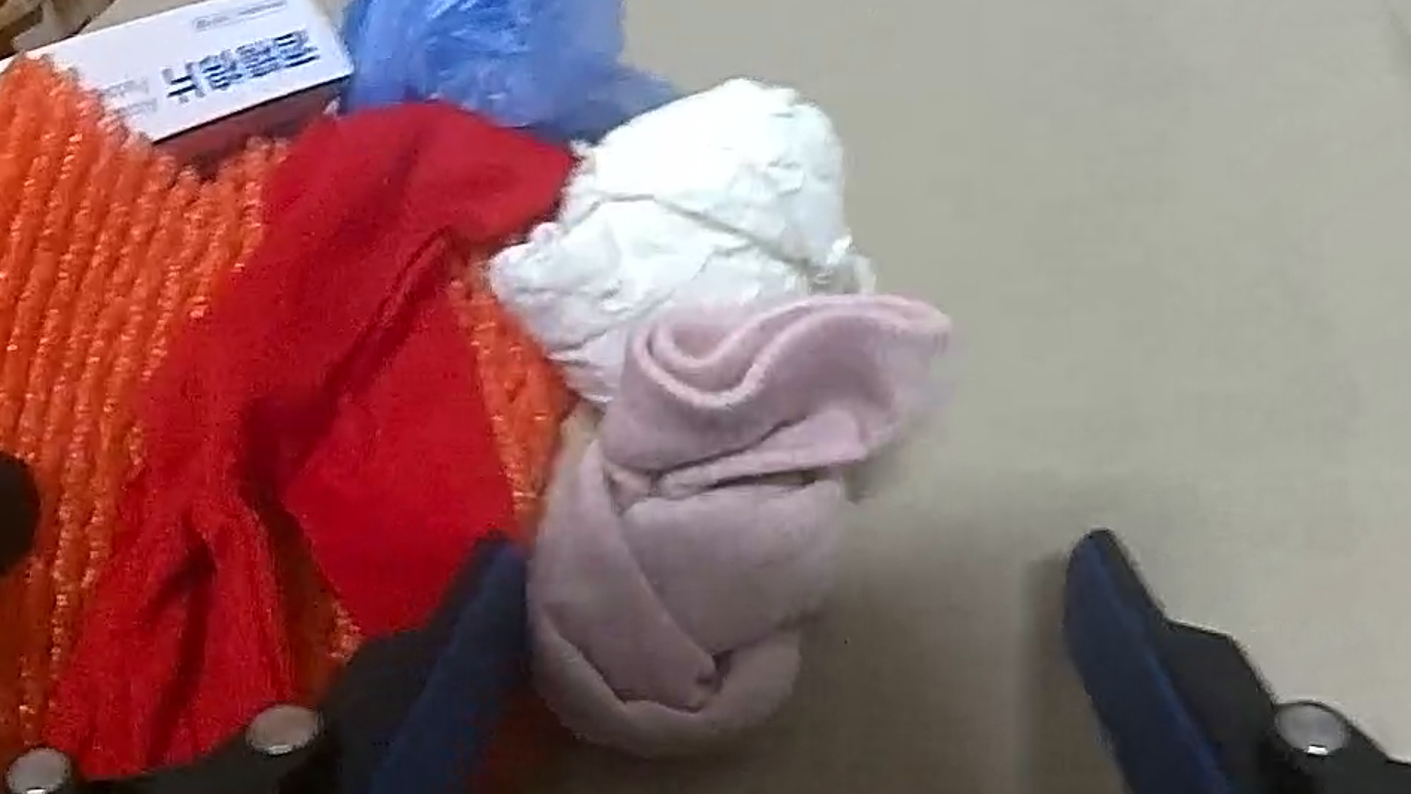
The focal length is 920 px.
please estimate depth for the pale pink cloth at <686, 551>
Use a full sentence.
Relative to the camera, the pale pink cloth at <686, 551> sits at a depth of 114 millimetres.
To grasp the pale pink cloth at <686, 551>, what opening width is needed? Use a full sentence.
The physical width of the pale pink cloth at <686, 551> comes out to 37 millimetres.
